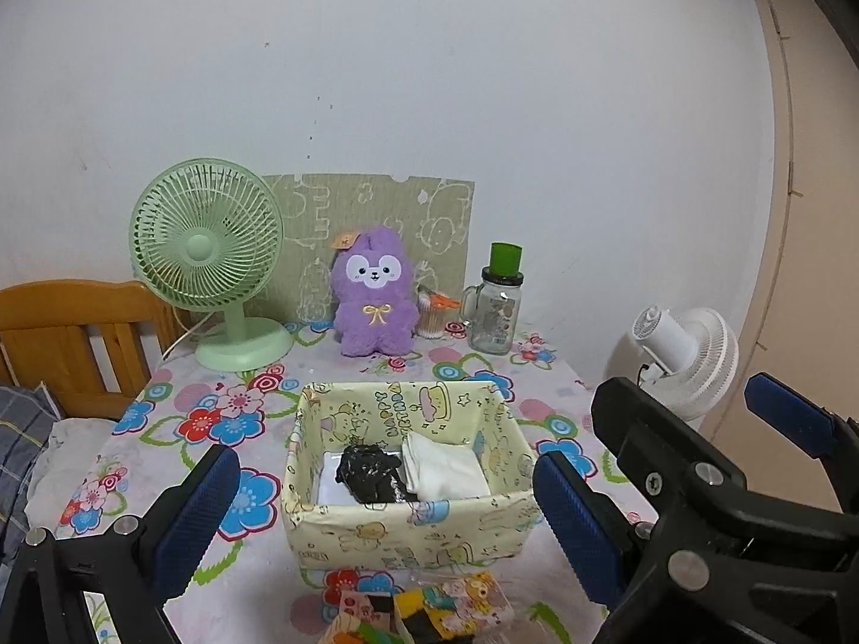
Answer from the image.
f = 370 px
After rotating the picture a whole turn, is the purple plush toy at (372, 276) on the left or right of the green desk fan at (206, 238)? Right
When painting this scene from back to front, would the purple plush toy at (372, 276) be painted after the green desk fan at (206, 238)? No
If the green desk fan at (206, 238) and the purple plush toy at (372, 276) were slid sideways until both sat on one line of sight from the camera, which would be hidden behind the other, the purple plush toy at (372, 276) or the green desk fan at (206, 238)? The purple plush toy
If the purple plush toy at (372, 276) were pushed straight away from the green desk fan at (206, 238), which way would it move from the camera's view, left or right? Right
